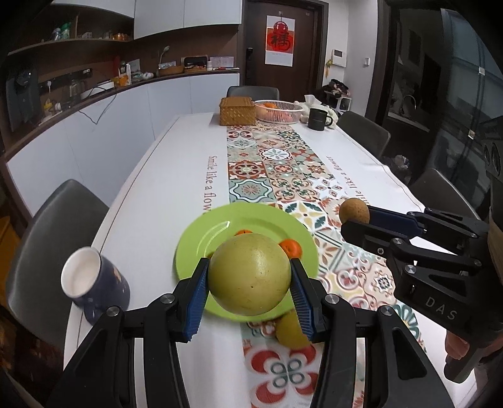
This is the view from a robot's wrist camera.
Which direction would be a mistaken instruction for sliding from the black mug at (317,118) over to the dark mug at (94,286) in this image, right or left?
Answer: Right
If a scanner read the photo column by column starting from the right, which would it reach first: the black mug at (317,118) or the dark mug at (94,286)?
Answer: The black mug
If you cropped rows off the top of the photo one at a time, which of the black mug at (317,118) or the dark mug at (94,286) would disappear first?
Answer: The black mug
